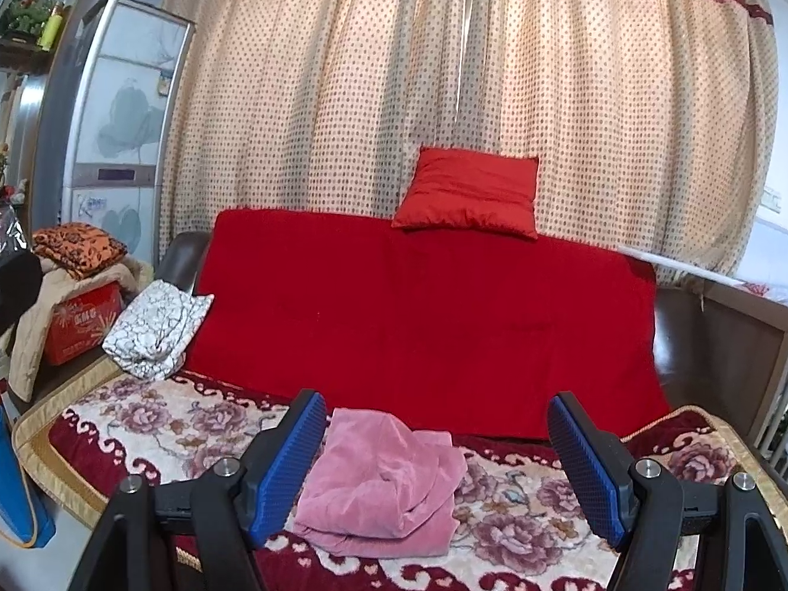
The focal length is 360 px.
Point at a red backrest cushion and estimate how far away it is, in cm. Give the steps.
Position in the image: (460, 188)
Endpoints: (410, 187), (534, 197)
Size in pixels = sqrt((534 - 410)^2 + (197 - 187)^2) = 124 px
Real size: about 39.2 cm
Depth = focal length * real size / size in pixels = 360 * 39.2 / 124 = 113.8 cm
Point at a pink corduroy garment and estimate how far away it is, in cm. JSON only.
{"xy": [381, 484], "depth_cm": 42.7}
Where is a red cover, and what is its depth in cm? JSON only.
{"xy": [447, 330], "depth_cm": 90.6}
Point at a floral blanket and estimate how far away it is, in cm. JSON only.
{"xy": [526, 556], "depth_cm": 42.2}
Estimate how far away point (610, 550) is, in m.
0.419
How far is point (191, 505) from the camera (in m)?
0.064
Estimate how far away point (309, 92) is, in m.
1.117
